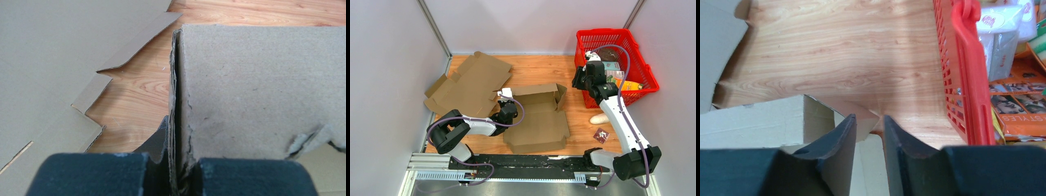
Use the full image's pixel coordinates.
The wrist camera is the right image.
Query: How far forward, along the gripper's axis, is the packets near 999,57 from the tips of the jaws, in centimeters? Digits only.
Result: 10.9
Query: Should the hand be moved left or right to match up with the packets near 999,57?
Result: right
